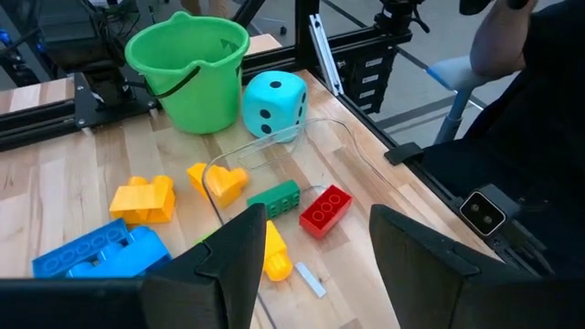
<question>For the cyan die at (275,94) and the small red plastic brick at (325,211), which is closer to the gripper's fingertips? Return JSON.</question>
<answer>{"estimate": "small red plastic brick"}</answer>
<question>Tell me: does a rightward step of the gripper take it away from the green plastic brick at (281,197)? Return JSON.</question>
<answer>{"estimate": true}</answer>
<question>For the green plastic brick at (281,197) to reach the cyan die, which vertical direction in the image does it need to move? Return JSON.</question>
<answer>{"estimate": "up"}</answer>
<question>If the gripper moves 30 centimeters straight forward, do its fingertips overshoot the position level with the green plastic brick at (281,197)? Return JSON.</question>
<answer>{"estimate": true}</answer>
